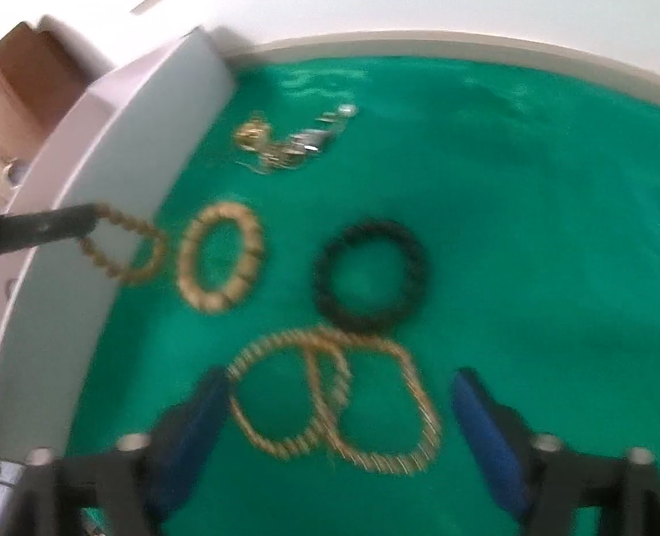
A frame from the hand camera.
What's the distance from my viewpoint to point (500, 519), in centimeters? About 12.7 cm
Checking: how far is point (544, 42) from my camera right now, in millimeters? About 190 mm
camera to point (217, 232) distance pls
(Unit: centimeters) About 27.7 cm
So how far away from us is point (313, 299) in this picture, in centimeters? About 21.9 cm
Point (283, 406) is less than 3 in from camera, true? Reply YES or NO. NO
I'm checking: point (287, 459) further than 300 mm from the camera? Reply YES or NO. NO
